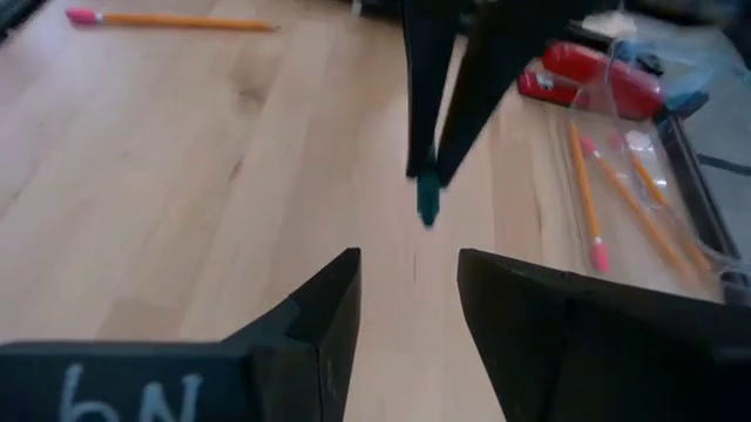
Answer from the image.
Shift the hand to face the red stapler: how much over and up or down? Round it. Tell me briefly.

Approximately 9 inches to the right and 2 inches up.

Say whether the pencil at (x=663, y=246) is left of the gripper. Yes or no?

no

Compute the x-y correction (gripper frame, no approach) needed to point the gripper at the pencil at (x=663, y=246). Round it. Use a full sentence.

The gripper should go 11 inches to the right and 5 inches down.

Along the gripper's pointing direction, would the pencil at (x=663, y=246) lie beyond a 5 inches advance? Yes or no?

yes

